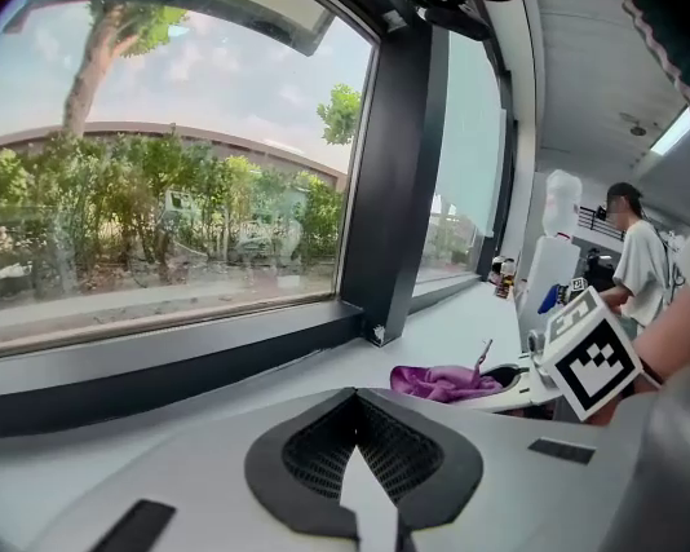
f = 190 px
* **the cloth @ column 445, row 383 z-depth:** 192 millimeters
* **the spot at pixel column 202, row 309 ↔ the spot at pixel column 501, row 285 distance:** 1317 millimeters
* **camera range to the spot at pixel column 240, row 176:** 231 millimeters
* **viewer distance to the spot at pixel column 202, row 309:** 230 millimeters
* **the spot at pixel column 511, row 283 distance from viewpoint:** 923 millimeters
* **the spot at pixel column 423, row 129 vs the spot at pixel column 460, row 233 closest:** the spot at pixel column 423, row 129
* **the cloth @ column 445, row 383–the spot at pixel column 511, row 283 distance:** 1121 millimeters
